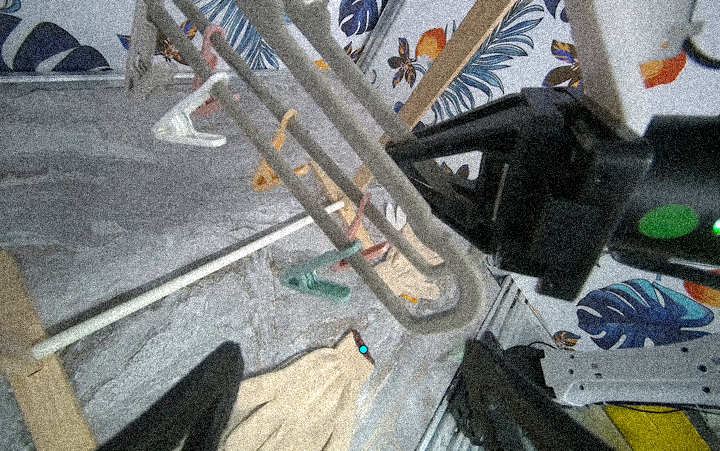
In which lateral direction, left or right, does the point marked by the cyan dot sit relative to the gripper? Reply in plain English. For the point marked by the cyan dot, it's right.
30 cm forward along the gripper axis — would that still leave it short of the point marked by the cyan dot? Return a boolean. false
